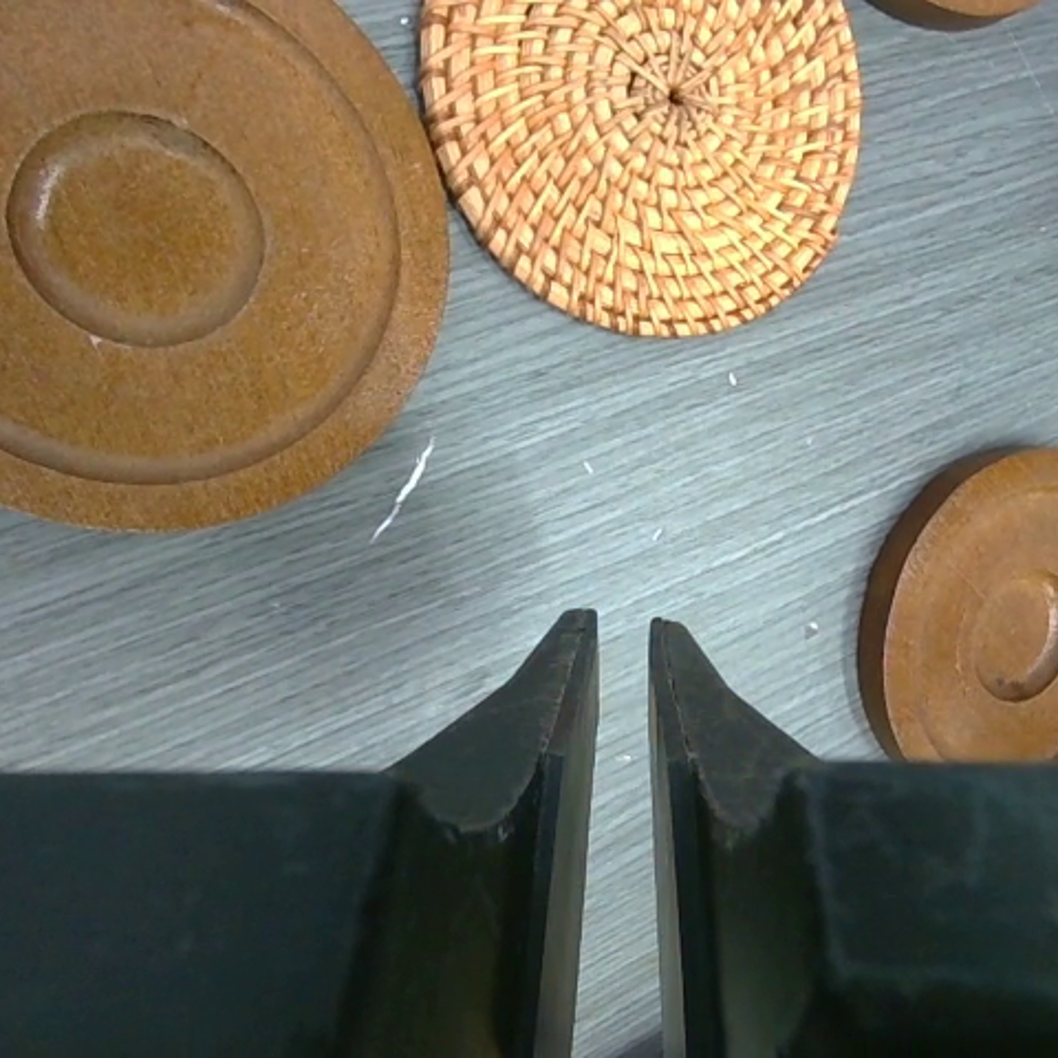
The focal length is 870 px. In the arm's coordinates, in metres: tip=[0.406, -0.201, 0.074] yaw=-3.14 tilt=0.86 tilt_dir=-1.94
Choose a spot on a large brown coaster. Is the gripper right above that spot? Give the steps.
Large brown coaster: at (186, 254)
Going straight down, the gripper lands at: (527, 583)
Error right in the picture ≈ -0.068 m
Error up in the picture ≈ 0.066 m
Picture right, in the arm's axes = (cos(yaw), sin(yaw)) = (cos(-3.14), sin(-3.14)) = (-1.000, -0.002)
Picture up, in the arm's axes = (-sin(yaw), cos(yaw)) = (0.002, -1.000)
Move = error right · picture right + error up · picture up = -0.068 · (-1.000, -0.002) + 0.066 · (0.002, -1.000) = (0.068, -0.066) m
Goal = tip + move = (0.406, -0.201) + (0.068, -0.066) = (0.474, -0.267) m
Distance to move = √(0.068² + (-0.066)²) = 0.095 m
Lined up (within 0.02 m)? 0.095 ≥ 0.02, so no
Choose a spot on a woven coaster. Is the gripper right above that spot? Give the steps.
Woven coaster: at (646, 155)
Going straight down, the gripper lands at: (527, 583)
Error right in the picture ≈ 0.024 m
Error up in the picture ≈ 0.096 m
Picture right, in the arm's axes = (cos(yaw), sin(yaw)) = (cos(-3.14), sin(-3.14)) = (-1.000, -0.002)
Picture up, in the arm's axes = (-sin(yaw), cos(yaw)) = (0.002, -1.000)
Move = error right · picture right + error up · picture up = 0.024 · (-1.000, -0.002) + 0.096 · (0.002, -1.000) = (-0.024, -0.096) m
Goal = tip + move = (0.406, -0.201) + (-0.024, -0.096) = (0.382, -0.297) m
Distance to move = √((-0.024)² + (-0.096)²) = 0.099 m
Lined up (within 0.02 m)? 0.099 ≥ 0.02, so no
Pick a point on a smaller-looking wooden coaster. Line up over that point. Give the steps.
Smaller-looking wooden coaster: at (1010, 622)
Going straight down, the gripper lands at: (527, 583)
Error right in the picture ≈ 0.147 m
Error up in the picture ≈ -0.019 m
Picture right, in the arm's axes = (cos(yaw), sin(yaw)) = (cos(-3.14), sin(-3.14)) = (-1.000, -0.002)
Picture up, in the arm's axes = (-sin(yaw), cos(yaw)) = (0.002, -1.000)
Move = error right · picture right + error up · picture up = 0.147 · (-1.000, -0.002) + (-0.019) · (0.002, -1.000) = (-0.147, 0.019) m
Goal = tip + move = (0.406, -0.201) + (-0.147, 0.019) = (0.259, -0.182) m
Distance to move = √((-0.147)² + 0.019²) = 0.148 m
Already lined up (within 0.02 m)? 0.148 ≥ 0.02, so no
